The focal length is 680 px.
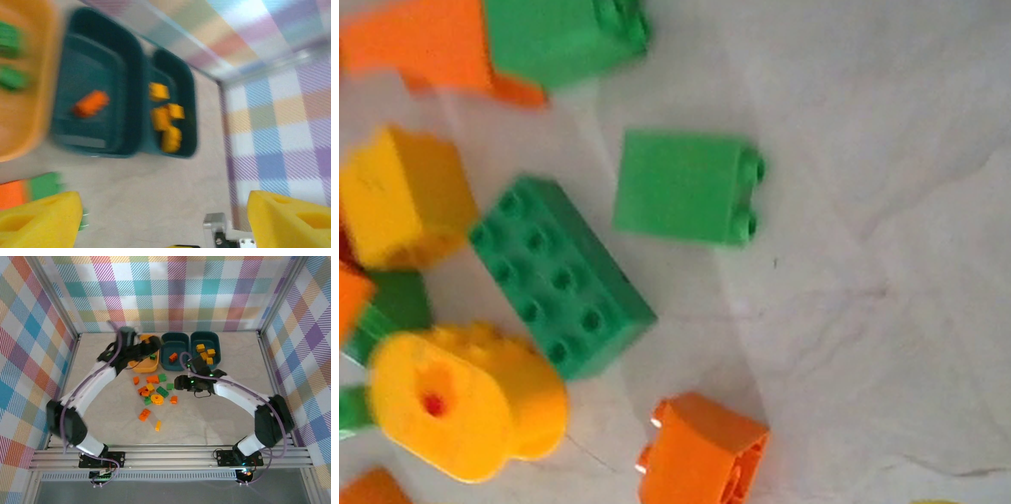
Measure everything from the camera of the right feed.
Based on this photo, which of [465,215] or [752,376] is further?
[465,215]

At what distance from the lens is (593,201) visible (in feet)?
0.75

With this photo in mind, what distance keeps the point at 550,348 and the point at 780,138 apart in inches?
3.74

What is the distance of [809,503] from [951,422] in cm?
4.8

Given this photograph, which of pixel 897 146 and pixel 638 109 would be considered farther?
pixel 638 109

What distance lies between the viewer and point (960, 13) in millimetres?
182

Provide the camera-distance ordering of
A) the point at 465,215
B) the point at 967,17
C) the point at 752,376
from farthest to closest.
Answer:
1. the point at 465,215
2. the point at 752,376
3. the point at 967,17

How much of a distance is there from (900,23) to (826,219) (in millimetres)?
57

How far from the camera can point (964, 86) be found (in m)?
0.18

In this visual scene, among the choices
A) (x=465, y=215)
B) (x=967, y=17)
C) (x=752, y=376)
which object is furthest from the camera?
(x=465, y=215)

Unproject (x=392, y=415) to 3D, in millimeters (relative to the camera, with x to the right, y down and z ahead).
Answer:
(-95, 55, 224)

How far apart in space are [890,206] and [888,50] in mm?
43

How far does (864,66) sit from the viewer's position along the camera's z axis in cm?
19.2

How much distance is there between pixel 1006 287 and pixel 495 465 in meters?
0.16

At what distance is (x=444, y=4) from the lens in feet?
0.71

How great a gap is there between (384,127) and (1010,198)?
0.640 ft

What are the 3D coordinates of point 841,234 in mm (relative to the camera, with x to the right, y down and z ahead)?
(48, -5, 194)

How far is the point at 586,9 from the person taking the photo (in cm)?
19.4

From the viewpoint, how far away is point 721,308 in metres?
0.21

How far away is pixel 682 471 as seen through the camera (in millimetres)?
182

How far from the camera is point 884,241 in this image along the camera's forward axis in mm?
188

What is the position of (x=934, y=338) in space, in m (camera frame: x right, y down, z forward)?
(0.071, 0.024, 0.182)

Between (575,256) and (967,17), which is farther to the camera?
(575,256)
